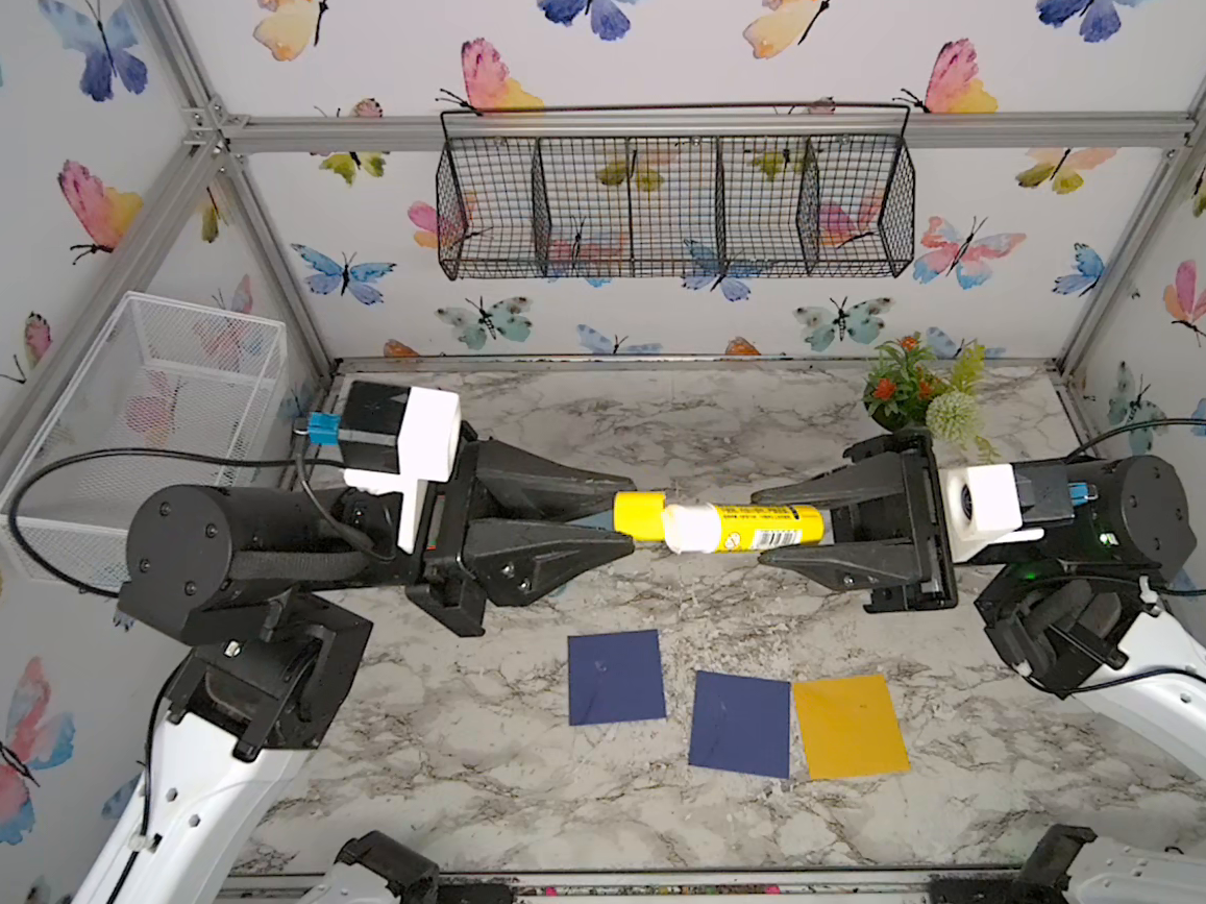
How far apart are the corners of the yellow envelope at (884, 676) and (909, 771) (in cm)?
10.4
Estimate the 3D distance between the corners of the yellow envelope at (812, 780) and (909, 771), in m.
0.108
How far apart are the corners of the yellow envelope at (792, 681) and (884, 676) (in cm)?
10.7
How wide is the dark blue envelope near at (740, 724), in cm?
11.4
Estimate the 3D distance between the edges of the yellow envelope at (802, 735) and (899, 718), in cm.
11.3
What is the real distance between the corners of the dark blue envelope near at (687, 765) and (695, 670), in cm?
10.7
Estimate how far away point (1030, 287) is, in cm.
116.7
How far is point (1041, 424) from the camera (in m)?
1.166
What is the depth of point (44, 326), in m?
0.739
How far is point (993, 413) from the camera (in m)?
1.183
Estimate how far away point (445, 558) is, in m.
0.374
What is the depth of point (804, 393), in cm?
122.0
